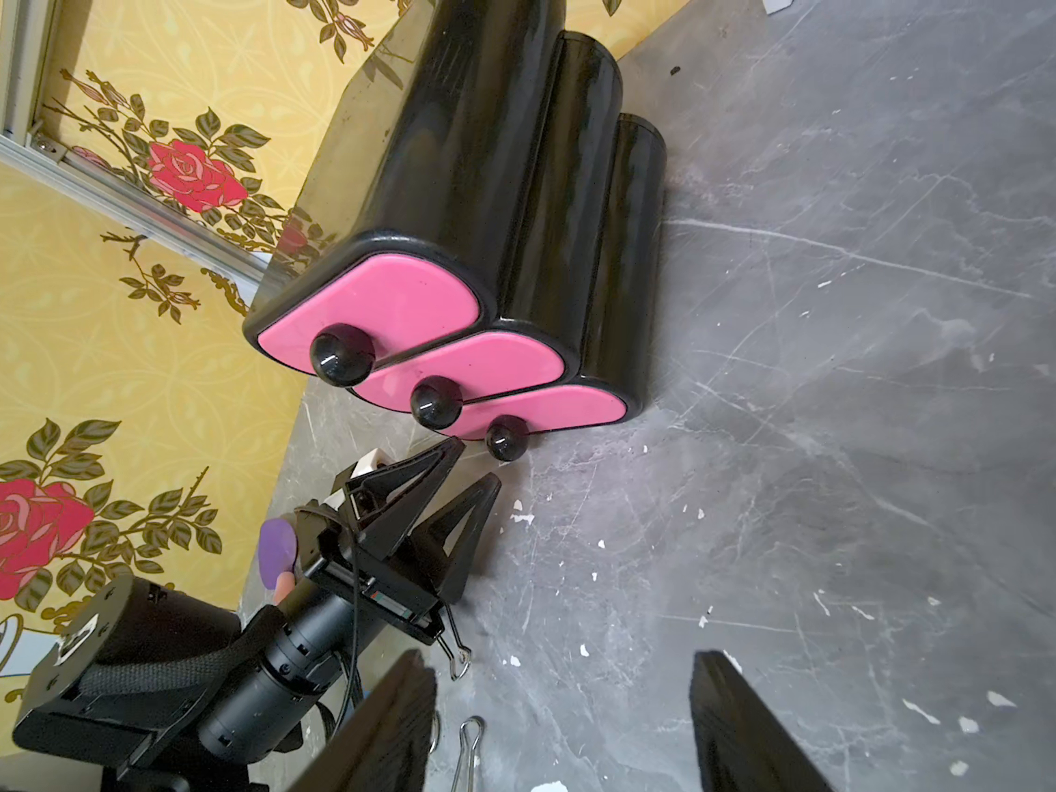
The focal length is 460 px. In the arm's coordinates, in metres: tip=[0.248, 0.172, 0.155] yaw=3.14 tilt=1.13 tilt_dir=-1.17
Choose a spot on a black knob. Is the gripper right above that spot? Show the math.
Black knob: pixel (341, 345)
Spot straight below the gripper: (782, 687)
Error right in the image ≈ -0.131 m
Error up in the image ≈ 0.137 m
Image right, in the arm's axes = (cos(yaw), sin(yaw)) = (cos(3.14), sin(3.14)) = (-1.000, 0.002)
Image up, in the arm's axes = (-sin(yaw), cos(yaw)) = (-0.002, -1.000)
Move = error right × image right + error up × image up = -0.131 × (-1.000, 0.002) + 0.137 × (-0.002, -1.000) = (0.131, -0.137) m
Target = tip + move = (0.248, 0.172) + (0.131, -0.137) = (0.379, 0.035) m
Length of the move = √(0.131² + (-0.137)²) = 0.190 m
Lined up (within 0.02 m)? 0.190 ≥ 0.02, so no
